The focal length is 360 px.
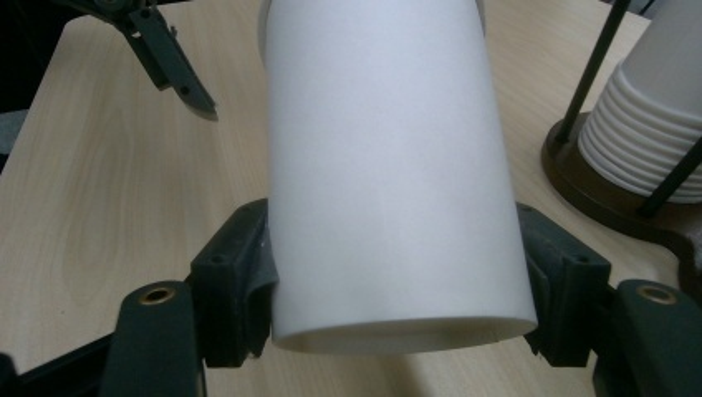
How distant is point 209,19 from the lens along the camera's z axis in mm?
391

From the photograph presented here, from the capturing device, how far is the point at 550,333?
0.209 ft

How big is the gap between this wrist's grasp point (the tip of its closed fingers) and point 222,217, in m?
0.118

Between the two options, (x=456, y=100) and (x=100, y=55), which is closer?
(x=456, y=100)

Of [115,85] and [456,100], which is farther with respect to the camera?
[115,85]

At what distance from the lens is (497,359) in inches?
5.71

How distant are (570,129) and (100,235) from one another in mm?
275

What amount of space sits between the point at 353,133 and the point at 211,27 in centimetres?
38.4

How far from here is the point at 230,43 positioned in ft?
1.147

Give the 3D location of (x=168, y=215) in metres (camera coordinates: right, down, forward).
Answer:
(-0.102, 0.010, 0.201)

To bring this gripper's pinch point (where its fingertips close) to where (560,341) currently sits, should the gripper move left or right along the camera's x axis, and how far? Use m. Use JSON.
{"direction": "right", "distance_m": 0.028}

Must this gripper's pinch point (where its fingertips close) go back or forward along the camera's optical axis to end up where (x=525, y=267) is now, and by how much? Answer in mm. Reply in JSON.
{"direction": "back", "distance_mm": 48}

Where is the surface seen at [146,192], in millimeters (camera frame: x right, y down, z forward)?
(-121, -4, 213)

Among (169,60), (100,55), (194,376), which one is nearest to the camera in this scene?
(194,376)

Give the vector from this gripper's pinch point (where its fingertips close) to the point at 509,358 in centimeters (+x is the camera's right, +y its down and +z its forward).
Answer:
(5.6, 5.8, 3.3)

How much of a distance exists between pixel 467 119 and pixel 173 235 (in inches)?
6.84

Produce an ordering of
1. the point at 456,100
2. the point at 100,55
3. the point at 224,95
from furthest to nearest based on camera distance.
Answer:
1. the point at 100,55
2. the point at 224,95
3. the point at 456,100

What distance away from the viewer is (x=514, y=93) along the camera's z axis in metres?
0.285

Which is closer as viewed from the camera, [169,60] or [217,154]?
[169,60]

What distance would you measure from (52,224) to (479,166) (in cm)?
23.0

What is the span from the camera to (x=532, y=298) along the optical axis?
0.064 meters

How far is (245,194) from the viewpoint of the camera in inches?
8.33

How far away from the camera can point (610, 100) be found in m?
0.189

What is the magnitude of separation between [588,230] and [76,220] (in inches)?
10.95

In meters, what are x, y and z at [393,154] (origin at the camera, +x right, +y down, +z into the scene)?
(0.007, -0.007, 0.060)

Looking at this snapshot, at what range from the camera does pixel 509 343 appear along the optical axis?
150 mm
